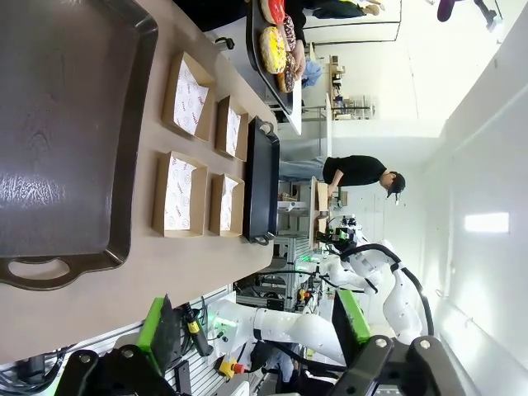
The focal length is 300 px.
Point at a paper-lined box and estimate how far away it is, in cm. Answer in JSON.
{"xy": [178, 216], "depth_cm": 55.5}
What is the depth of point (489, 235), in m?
2.182
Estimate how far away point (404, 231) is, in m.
4.363
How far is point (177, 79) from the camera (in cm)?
48.7
